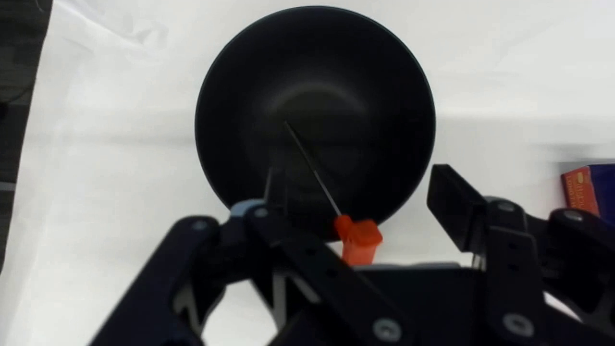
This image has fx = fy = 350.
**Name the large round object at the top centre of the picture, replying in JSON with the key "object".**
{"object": "bowl"}

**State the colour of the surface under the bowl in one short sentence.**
The surface is white.

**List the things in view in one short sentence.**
A black bowl, a thin metal rod with an orange end, black robot gripper parts, a white surface and part of a blue and red object are in view.

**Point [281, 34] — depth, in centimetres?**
30.1

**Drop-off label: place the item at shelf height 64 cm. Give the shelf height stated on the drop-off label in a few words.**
64 cm

